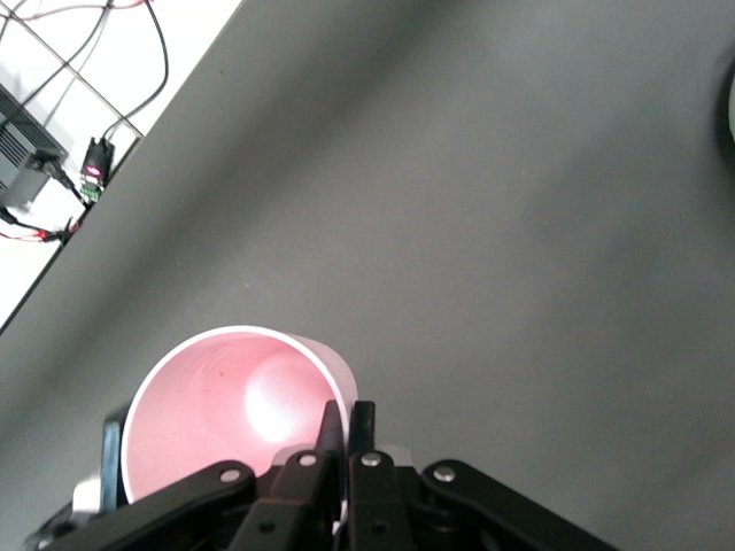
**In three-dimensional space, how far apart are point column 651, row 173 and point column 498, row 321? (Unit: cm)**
It's about 25.8cm.

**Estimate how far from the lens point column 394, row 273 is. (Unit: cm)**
Its depth is about 60.4cm.

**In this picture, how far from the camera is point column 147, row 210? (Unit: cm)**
Around 63.3cm.

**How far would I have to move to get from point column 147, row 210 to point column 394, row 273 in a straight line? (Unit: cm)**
About 36.4cm apart.

